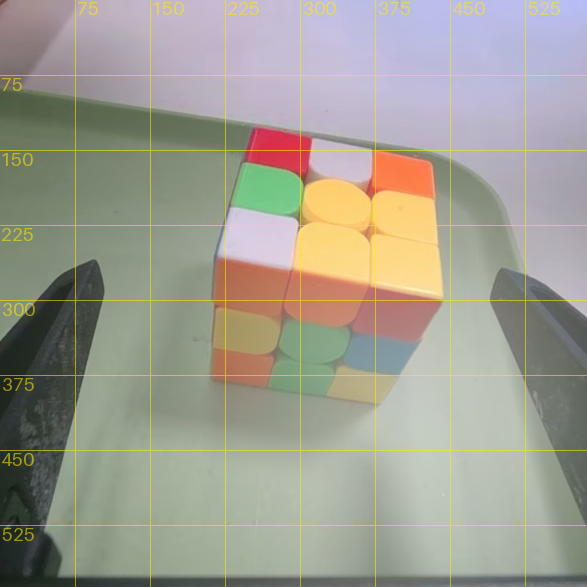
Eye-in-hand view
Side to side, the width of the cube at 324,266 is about 5.5 centimeters.
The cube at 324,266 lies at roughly 12.6 centimeters from the camera.
